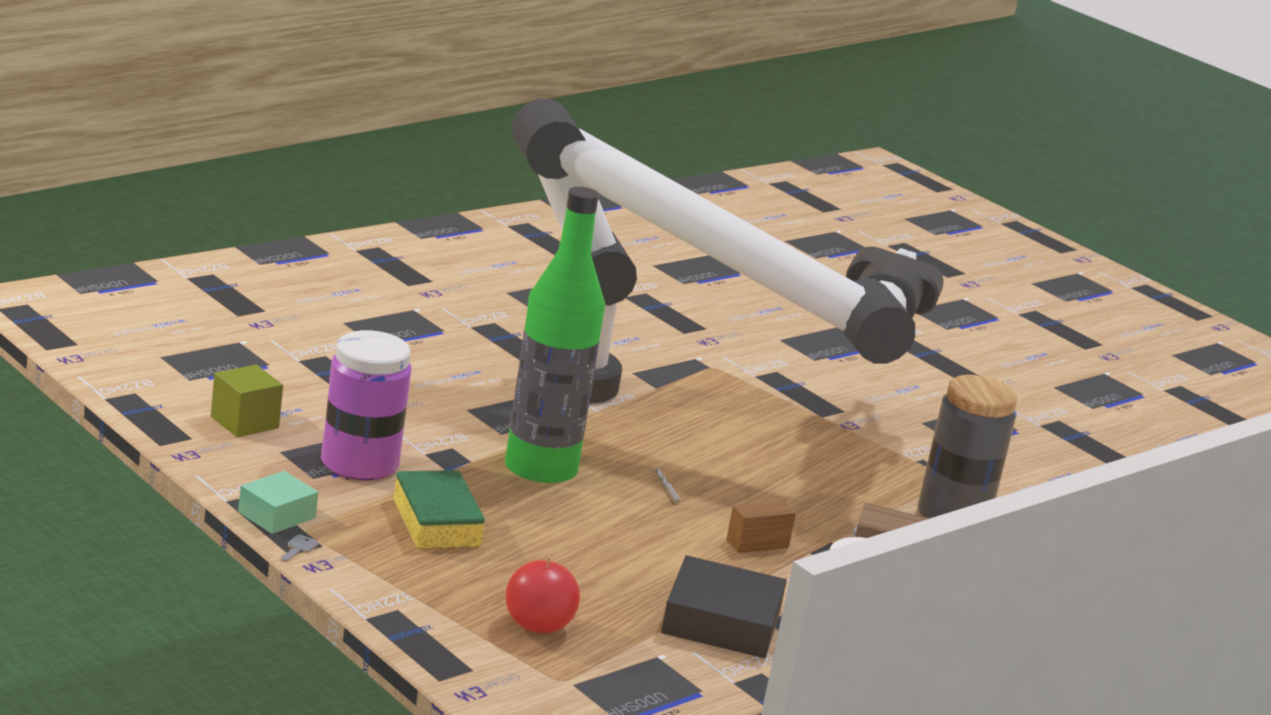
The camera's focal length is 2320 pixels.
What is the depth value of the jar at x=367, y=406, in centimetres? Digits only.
224
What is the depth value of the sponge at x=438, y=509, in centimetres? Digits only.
219
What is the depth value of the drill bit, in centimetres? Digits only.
236
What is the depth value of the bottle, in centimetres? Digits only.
228
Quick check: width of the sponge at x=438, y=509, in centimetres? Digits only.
8
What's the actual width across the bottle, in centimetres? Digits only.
8
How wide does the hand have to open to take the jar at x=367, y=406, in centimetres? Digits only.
8
